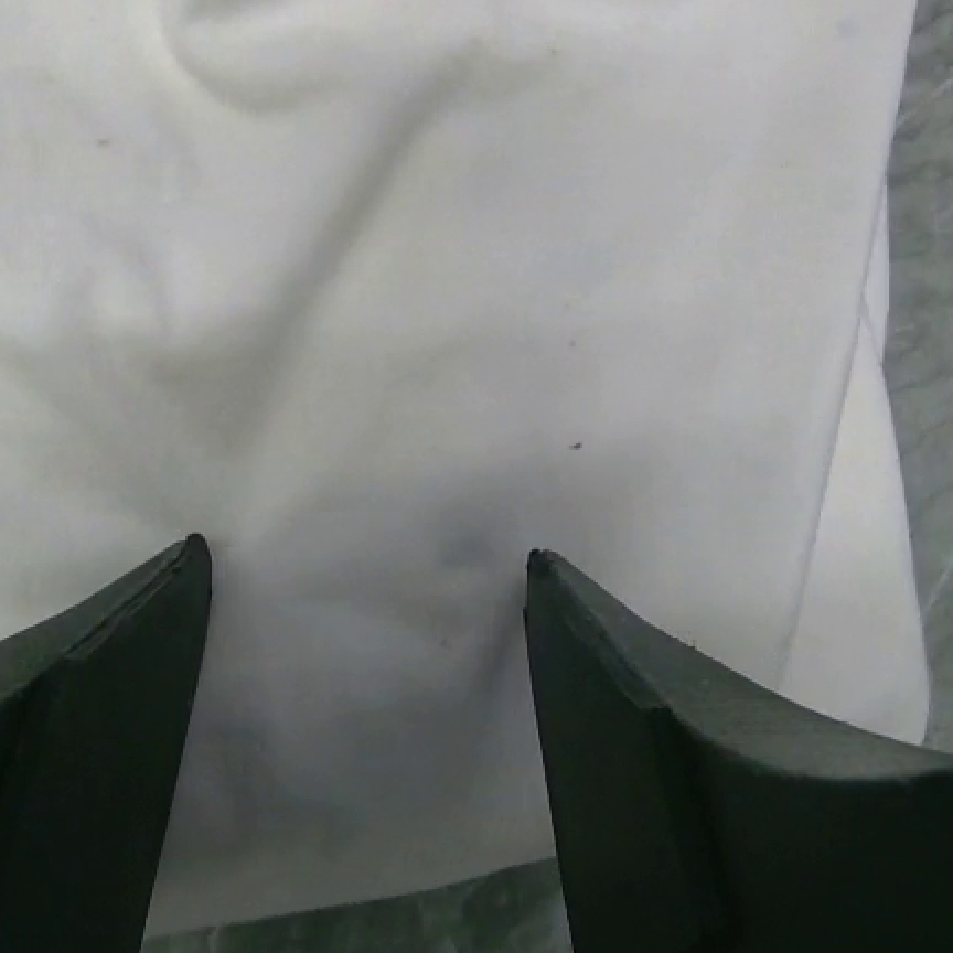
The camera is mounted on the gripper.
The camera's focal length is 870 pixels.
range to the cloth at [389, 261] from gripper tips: 56 mm.
